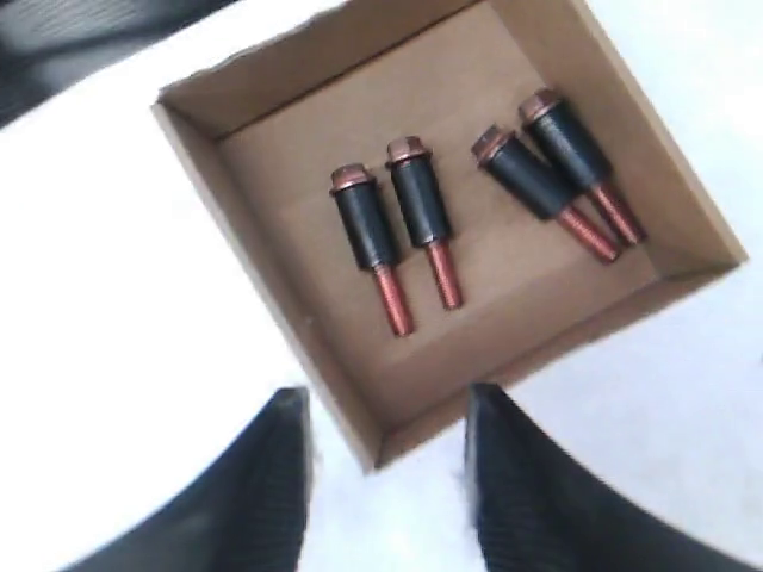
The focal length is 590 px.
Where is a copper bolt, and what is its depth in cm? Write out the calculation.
Location: (576, 223)
Edge pixels: (563, 210), (613, 260)
Apparent span = sqrt((613 - 563)^2 + (260 - 210)^2) = 71 px
Actual span: about 2.9 cm
Distance from the camera = focal length * actual span / apparent span = 590 * 2.9 / 71 = 24.1 cm
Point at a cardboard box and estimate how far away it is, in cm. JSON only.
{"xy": [260, 125], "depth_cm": 24.5}
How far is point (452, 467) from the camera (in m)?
0.23
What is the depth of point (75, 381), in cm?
23.6
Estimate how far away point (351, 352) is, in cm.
23.8
